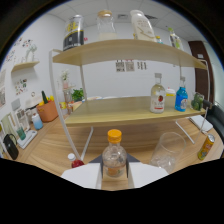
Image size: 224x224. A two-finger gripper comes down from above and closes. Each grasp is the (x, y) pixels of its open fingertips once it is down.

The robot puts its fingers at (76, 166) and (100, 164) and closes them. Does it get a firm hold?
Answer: No

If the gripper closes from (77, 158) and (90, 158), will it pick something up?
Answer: No

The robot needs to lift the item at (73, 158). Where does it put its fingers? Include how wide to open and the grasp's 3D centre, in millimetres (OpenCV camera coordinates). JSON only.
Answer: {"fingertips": [[69, 166], [81, 159]], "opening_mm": 40, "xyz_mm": [-93, 129, 182]}

